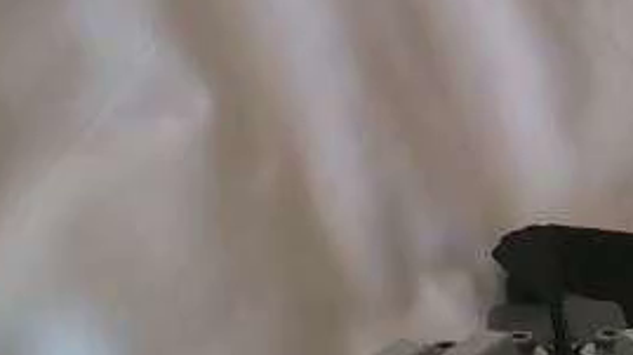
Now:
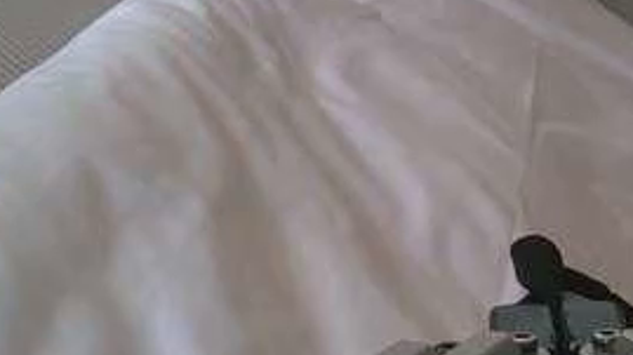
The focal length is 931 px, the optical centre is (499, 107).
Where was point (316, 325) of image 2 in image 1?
out of view
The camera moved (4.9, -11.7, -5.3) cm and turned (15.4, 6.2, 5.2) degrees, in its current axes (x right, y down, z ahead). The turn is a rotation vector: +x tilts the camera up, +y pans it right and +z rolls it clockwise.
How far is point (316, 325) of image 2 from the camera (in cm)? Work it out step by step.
Match in image 1: out of view, so can't triangulate
Depth ~ 45.6 cm
